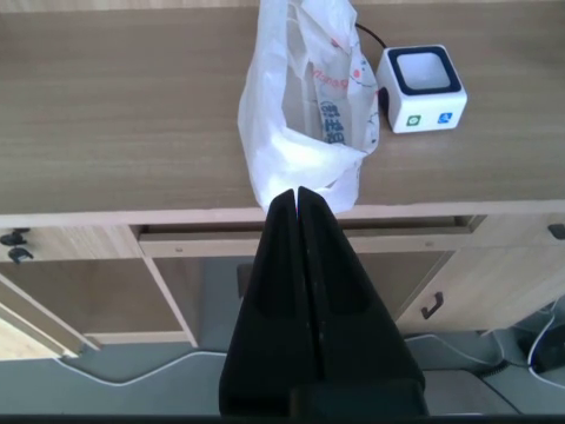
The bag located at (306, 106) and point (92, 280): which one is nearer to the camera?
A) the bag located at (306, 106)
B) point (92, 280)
A
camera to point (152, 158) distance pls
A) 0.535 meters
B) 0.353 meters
A
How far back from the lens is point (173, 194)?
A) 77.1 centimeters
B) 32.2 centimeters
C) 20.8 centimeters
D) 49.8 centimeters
D
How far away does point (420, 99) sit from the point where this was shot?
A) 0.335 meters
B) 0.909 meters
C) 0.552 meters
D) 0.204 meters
C
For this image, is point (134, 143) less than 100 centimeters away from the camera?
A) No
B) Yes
B
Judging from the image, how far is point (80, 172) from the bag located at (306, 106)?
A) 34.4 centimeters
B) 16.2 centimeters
A
